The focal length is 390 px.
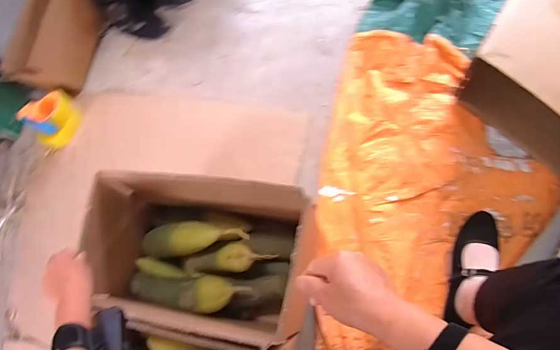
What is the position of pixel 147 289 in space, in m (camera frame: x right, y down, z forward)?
(-0.237, 0.193, 0.637)

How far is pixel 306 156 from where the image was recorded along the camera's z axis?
83.3 cm

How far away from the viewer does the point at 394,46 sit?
0.841m

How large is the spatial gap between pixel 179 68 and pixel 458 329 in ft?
2.894

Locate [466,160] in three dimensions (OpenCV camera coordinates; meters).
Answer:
(0.389, -0.040, 0.759)

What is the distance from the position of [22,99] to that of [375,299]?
3.877 feet

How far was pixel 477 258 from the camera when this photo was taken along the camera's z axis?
2.098ft

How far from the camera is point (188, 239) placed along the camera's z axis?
0.611m

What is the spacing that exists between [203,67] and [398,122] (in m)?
0.489

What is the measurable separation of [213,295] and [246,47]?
0.612m

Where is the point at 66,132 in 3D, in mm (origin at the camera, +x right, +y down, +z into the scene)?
(-584, -133, 955)

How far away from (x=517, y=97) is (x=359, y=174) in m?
0.409

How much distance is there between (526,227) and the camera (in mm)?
703

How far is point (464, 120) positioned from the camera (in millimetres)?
783

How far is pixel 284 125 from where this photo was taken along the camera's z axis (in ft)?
2.765

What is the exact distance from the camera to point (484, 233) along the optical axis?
26.79 inches

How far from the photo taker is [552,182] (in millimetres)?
726
